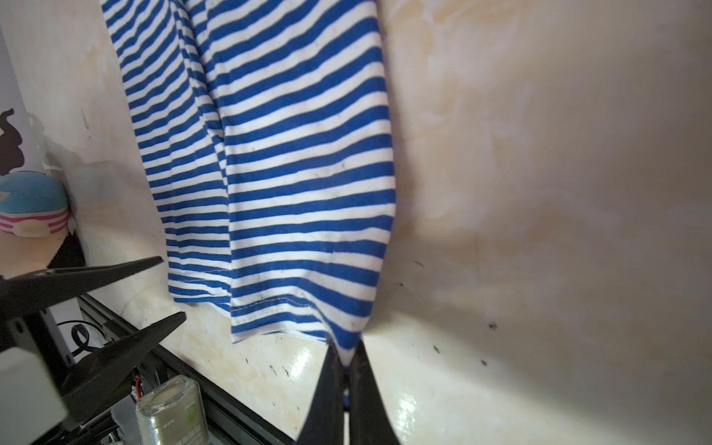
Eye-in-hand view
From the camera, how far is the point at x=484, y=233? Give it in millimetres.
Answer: 86 mm
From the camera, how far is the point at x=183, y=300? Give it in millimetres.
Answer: 213 mm
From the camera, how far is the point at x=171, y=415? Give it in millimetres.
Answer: 232 mm
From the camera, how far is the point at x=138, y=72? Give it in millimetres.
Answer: 178 mm
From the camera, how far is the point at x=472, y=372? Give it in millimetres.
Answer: 98 mm
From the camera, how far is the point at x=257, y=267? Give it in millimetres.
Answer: 141 mm
